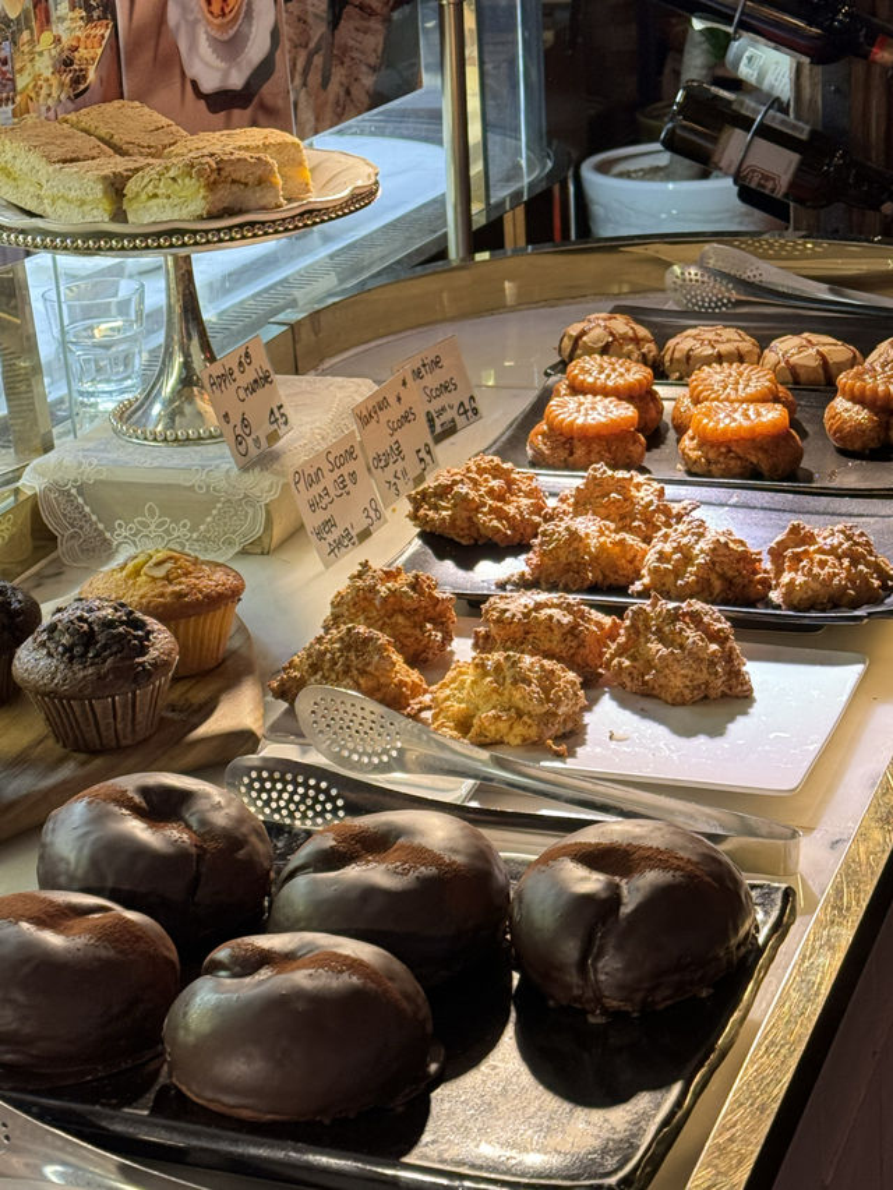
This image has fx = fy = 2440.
Which is closer to the camera if you compare the muffin in paper liner near (98,673) and the white ceramic bowl near (660,197)? muffin in paper liner
What is the distance between the pair of tongs on tray near (437,754) and the muffin in paper liner near (98,673), measured point to point? Use centimetres. 14.8
What's the camera-distance offset of the white lace doily near (179,483) beyond the pair of tongs on tray near (437,754)? Use centimetres. 25.2
what's the real distance the chocolate glazed donut near (302,1030) to the white ceramic bowl near (660,197)
Use centimetres. 166.8
Which is nearer in depth, the crumbly scone near (507,701) or the chocolate glazed donut near (302,1030)? chocolate glazed donut
Tell me the distance from the viewpoint to the spot at (800,371). Use centimetres. 151.5
The spot at (805,950) closer than the spot at (250,737)? Yes or no? Yes
What's the depth of the spot at (177,341) in this frame? Use centimetres. 134.6
